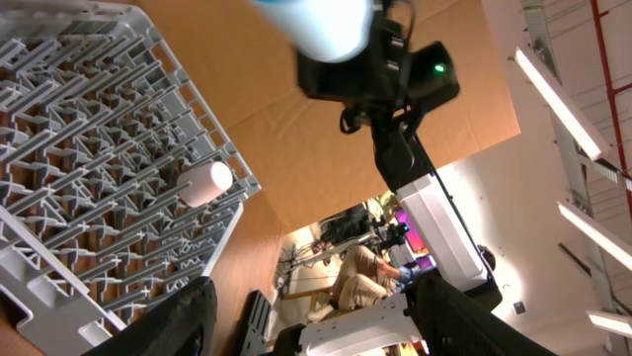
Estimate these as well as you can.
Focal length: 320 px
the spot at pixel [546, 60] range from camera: 288 cm
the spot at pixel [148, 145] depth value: 62 cm
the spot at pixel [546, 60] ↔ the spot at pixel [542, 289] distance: 292 cm
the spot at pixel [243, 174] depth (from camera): 80 cm
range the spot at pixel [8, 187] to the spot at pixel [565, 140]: 410 cm
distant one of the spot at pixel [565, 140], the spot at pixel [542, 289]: the spot at pixel [542, 289]
